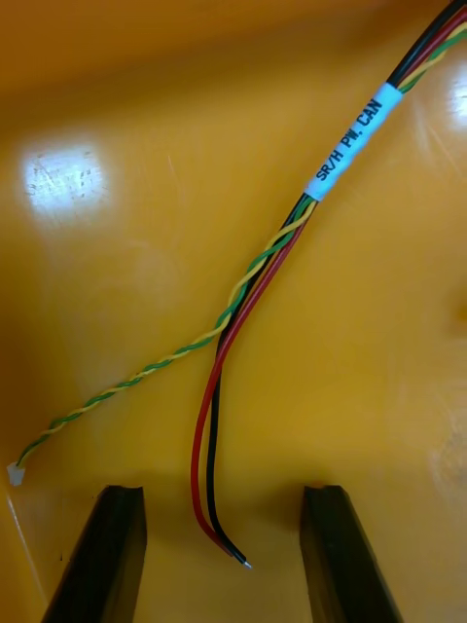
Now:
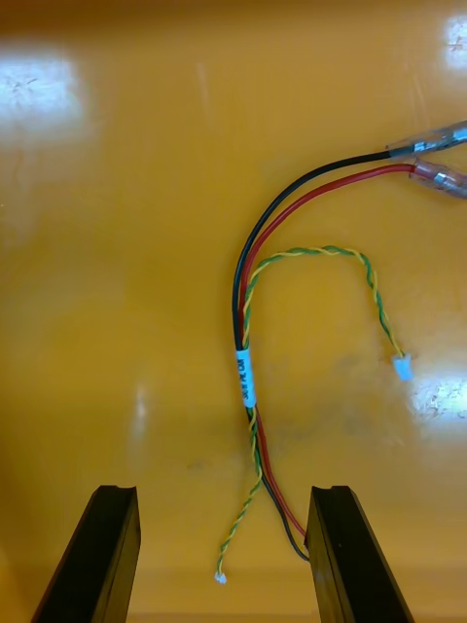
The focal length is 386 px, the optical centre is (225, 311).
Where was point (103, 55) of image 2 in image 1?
[294, 94]
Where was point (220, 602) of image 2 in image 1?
out of view
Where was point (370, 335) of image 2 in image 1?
out of view
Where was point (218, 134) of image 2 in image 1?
[442, 173]
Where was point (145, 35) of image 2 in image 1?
[349, 64]
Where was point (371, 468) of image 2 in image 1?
out of view
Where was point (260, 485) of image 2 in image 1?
out of view
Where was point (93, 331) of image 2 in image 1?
[259, 443]
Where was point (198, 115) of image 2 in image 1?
[416, 152]
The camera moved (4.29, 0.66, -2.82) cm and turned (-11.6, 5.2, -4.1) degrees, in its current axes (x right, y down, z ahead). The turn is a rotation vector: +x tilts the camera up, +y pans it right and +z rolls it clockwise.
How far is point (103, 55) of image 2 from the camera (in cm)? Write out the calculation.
In image 1: (294, 94)
Lens distortion: small
Corrected for the turn = (294, 94) rotated by (11.6, -5.2, 4.1) degrees = (286, -14)
Shift in x = 286 - 103 = 183 px
Pixels from centre = 286 - 225 = 61 px
Depth = (focal length × move right - pixels from centre × move ahead) / shift = (386 × 4.29 - 61 × (-2.82)) / 183 = (1655.94 - (-172.02)) / 183 = 1827.96 / 183 = 10.0 cm
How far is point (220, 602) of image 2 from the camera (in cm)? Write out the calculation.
In image 1: out of view, so can't triangulate
Depth ≈ 19.3 cm
